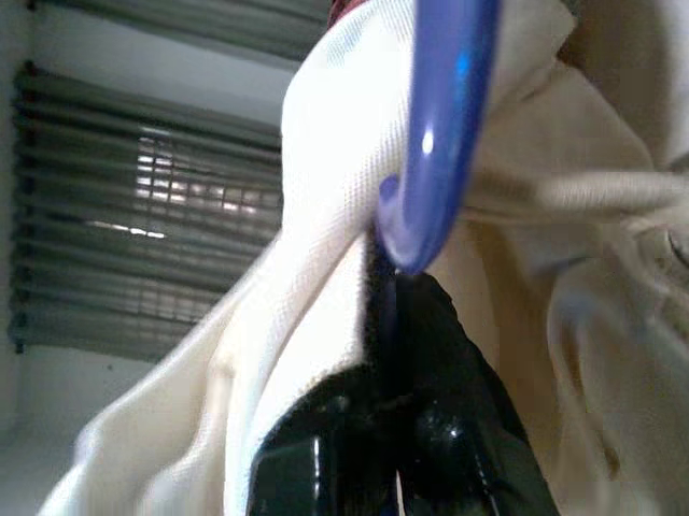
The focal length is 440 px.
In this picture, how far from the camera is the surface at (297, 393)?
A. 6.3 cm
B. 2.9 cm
A. 6.3 cm

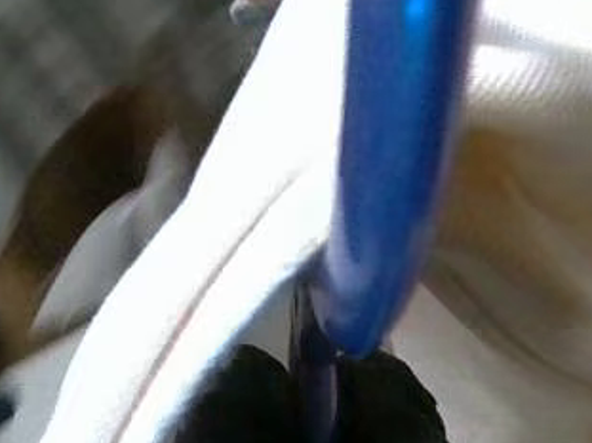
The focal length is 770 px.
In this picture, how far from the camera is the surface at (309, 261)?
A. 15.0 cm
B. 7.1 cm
B. 7.1 cm

